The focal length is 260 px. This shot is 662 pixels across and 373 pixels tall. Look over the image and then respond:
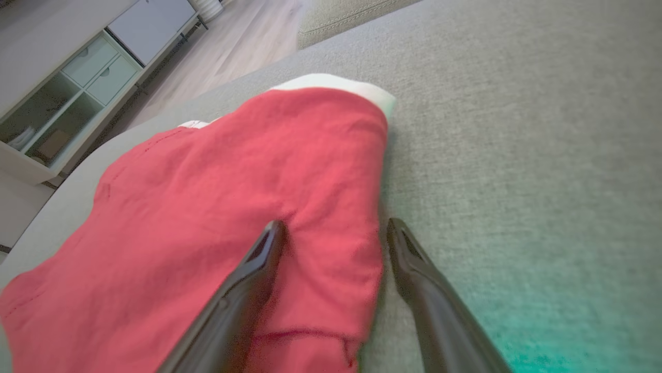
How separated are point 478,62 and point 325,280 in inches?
5.15

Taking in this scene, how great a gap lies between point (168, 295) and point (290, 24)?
1786 mm

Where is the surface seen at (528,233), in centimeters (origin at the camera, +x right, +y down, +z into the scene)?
(6.1, 0.8, 7.8)

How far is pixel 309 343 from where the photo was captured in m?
0.08

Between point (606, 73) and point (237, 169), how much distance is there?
6.23 inches

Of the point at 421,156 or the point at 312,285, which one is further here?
the point at 421,156

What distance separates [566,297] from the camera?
0.220 feet

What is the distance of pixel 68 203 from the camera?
12.00 inches

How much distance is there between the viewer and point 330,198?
0.307 ft

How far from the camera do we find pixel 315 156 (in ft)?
0.34

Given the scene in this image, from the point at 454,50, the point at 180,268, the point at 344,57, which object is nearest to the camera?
the point at 180,268

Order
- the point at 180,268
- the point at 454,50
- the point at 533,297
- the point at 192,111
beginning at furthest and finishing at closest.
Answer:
the point at 192,111 → the point at 454,50 → the point at 180,268 → the point at 533,297

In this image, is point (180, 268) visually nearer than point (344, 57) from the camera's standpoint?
Yes

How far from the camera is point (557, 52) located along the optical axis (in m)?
0.11

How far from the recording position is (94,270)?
0.10 m

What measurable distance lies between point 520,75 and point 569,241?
0.263ft

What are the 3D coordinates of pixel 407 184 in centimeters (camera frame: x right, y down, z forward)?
(3.1, -0.9, 10.5)

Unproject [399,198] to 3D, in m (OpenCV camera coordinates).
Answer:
(0.027, -0.003, 0.103)

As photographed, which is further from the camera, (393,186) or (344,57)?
(344,57)

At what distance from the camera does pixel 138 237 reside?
0.364 feet

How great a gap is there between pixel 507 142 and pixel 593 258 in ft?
0.16

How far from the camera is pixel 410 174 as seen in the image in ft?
0.35

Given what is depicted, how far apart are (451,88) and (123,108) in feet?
8.09
